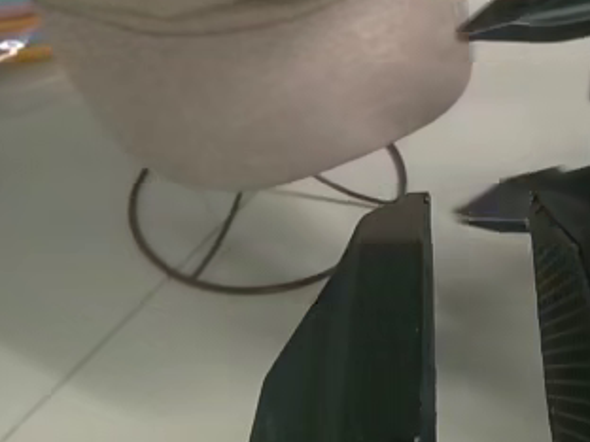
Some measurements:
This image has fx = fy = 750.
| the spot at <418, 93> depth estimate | 28.5 centimetres |
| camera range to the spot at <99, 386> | 36.4 centimetres |
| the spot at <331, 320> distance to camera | 7.1 centimetres |
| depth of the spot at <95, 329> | 38.7 centimetres |
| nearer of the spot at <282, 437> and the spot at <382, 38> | the spot at <282, 437> |
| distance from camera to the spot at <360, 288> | 7.3 centimetres |
